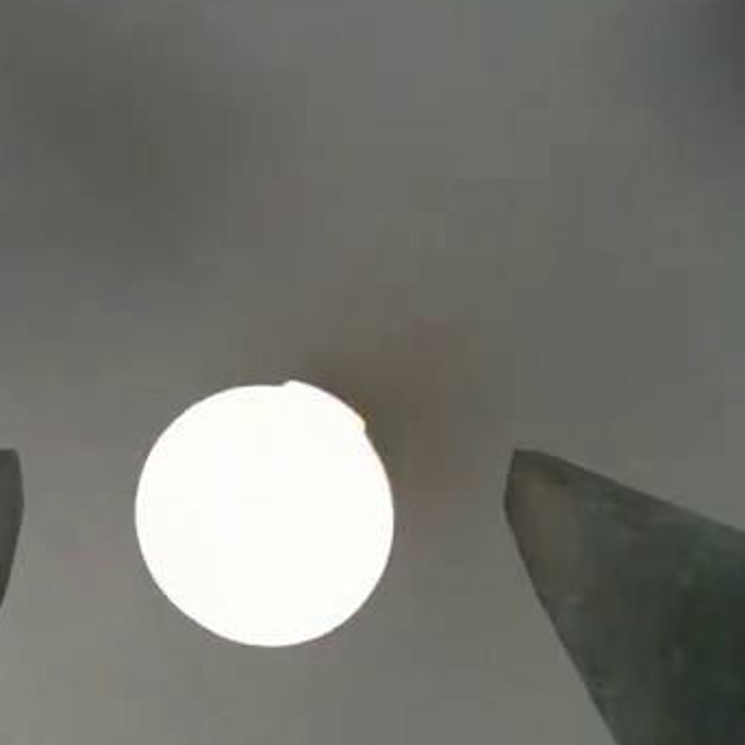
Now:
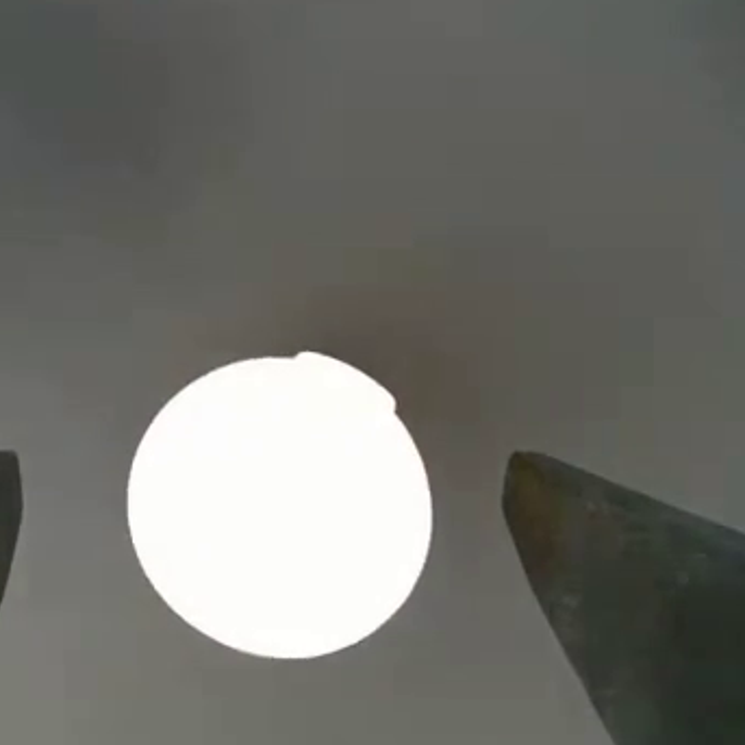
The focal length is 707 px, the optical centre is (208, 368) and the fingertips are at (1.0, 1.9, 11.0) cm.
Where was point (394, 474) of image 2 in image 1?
[359, 484]
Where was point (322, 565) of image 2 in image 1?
[291, 552]
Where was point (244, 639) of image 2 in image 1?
[233, 629]
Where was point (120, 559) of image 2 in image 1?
[126, 559]
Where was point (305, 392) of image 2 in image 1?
[289, 415]
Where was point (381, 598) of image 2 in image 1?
[351, 588]
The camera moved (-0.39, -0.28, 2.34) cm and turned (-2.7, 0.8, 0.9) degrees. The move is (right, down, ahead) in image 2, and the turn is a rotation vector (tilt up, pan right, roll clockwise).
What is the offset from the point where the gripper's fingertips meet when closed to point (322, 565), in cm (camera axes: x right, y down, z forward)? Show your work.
In image 1: (291, 552)
Lens distortion: small
Without the rotation = (291, 552) rotated by (2.7, -0.8, -0.9) degrees = (283, 515)
Disparity in y = 515 - 565 = -50 px
Pixels from centre = 515 - 368 = 147 px
Depth = (focal length * move down - pixels from centre * move ahead) / disparity = (707 * (-0.28) - 147 * 2.34) / (-50) = (-197.96 - 343.98) / (-50) = -541.94 / (-50) = 10.8 cm
Right of the camera = (x - centre x) * depth / focal length = (322 - 208) * 10.8 / 707 = 1.7 cm
Down from the camera = (y - centre y) * depth / focal length = (565 - 368) * 10.8 / 707 = 3.0 cm
From the fingertips = (right, down, depth) - fingertips = (1.7, 3.0, 10.8) - (1.0, 1.9, 11.0) = (0.7, 1.1, -0.2) cm
If I closed now, would that point be between the fingertips? maybe
